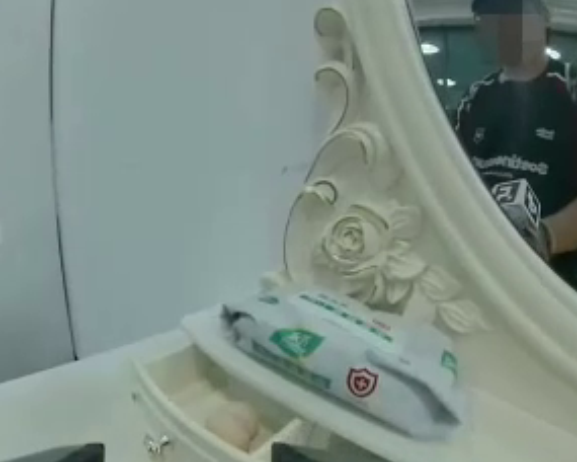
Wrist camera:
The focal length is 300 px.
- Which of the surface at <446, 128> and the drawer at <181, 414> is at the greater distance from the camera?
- The surface at <446, 128>
